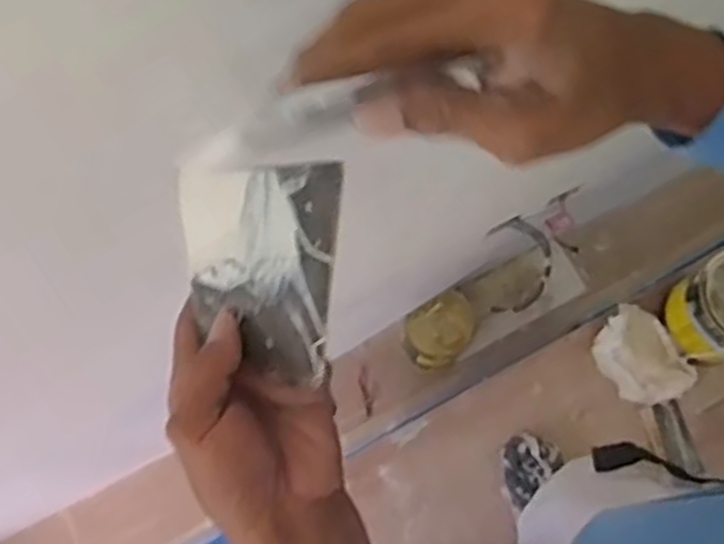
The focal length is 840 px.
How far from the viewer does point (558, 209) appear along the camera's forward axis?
5.736 feet

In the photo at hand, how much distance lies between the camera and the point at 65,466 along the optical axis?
2.166m

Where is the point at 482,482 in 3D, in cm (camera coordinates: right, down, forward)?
(22.5, 38.8, 157.3)

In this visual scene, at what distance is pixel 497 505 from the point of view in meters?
1.555

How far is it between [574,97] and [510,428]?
137.2 centimetres

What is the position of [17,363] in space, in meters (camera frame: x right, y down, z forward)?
(-0.849, 0.224, 2.102)

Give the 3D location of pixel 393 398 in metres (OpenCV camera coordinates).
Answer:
(0.089, 0.353, 2.370)

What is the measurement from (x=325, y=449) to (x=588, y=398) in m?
1.288

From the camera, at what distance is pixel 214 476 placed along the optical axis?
393 millimetres

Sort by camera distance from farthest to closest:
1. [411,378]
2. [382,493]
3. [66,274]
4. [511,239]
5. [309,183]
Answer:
[411,378] → [66,274] → [511,239] → [382,493] → [309,183]

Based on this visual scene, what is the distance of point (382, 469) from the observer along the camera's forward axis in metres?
1.553

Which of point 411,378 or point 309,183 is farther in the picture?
point 411,378

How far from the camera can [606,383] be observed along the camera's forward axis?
5.309ft

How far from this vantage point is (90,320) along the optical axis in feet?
7.184

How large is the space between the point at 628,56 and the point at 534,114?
4.7 centimetres

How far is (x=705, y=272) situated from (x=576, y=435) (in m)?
0.388

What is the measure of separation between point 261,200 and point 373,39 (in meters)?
0.129

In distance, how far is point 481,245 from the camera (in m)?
1.786

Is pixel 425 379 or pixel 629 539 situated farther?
pixel 425 379

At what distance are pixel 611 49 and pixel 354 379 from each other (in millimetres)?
2014

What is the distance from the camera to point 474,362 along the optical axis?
7.996 feet

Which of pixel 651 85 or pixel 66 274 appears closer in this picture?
pixel 651 85

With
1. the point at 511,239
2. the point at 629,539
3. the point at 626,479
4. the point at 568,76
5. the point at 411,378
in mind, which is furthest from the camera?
the point at 411,378
